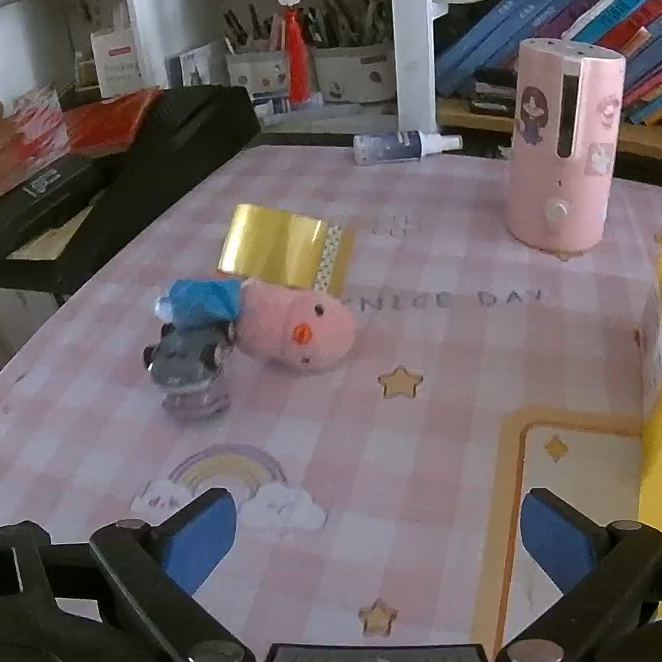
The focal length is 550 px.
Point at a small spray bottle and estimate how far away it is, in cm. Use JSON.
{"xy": [405, 141], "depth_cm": 54.8}
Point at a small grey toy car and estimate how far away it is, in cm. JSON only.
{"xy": [187, 363], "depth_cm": 27.5}
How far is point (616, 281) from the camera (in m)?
0.388
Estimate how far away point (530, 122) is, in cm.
36.4
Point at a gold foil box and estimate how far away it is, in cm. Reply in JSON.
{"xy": [285, 247], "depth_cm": 30.9}
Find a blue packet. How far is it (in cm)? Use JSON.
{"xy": [200, 300], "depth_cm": 29.0}
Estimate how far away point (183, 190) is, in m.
0.543
